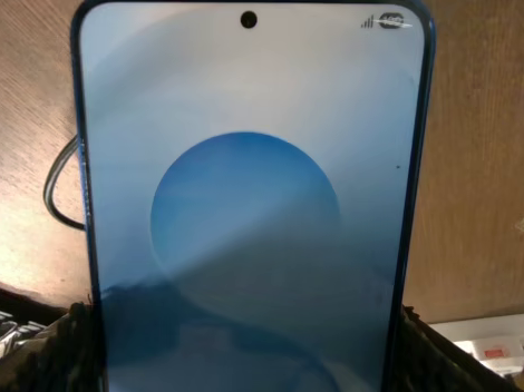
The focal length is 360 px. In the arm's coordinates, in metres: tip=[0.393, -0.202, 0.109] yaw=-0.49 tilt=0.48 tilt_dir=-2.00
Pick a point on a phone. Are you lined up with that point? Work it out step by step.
Phone: at (252, 224)
Where the gripper would land: (248, 328)
Offset right in the picture ≈ 0.001 m
Offset up in the picture ≈ 0.031 m
Picture right, in the arm's axes = (cos(yaw), sin(yaw)) = (cos(-0.49), sin(-0.49)) = (0.882, -0.471)
Picture up, in the arm's axes = (-sin(yaw), cos(yaw)) = (0.471, 0.882)
Move = offset right * picture right + offset up * picture up = 0.001 * (0.882, -0.471) + 0.031 * (0.471, 0.882) = (0.015, 0.027) m
Target = tip + move = (0.393, -0.202) + (0.015, 0.027) = (0.408, -0.175) m
Length of the move = sqrt(0.015^2 + 0.027^2) = 0.031 m
Lined up (within 0.02 m)? 0.031 >= 0.02, so no
